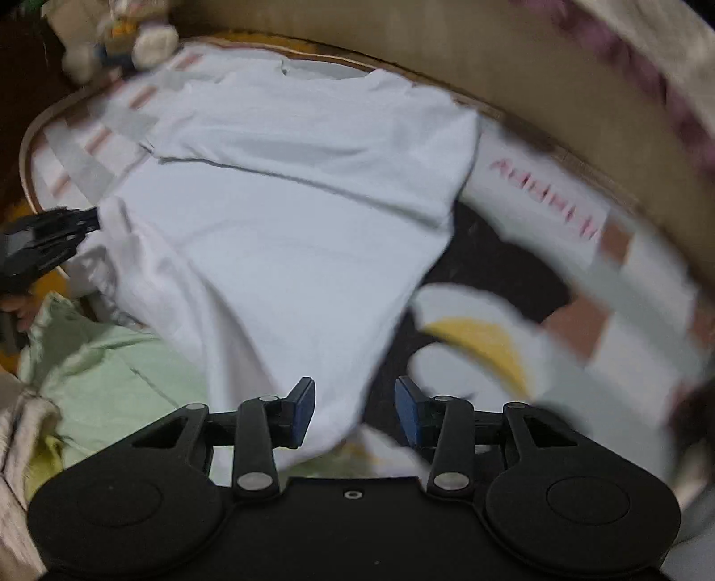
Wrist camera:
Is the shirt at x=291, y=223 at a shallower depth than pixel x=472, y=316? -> no
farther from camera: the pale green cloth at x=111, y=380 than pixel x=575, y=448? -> yes
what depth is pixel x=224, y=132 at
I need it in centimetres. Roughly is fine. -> Close to 39cm.
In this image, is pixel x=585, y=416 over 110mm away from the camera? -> yes
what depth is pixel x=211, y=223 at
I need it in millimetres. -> It's 363mm away.
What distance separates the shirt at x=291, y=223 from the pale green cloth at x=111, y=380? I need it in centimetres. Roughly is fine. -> Best guess: 28cm.
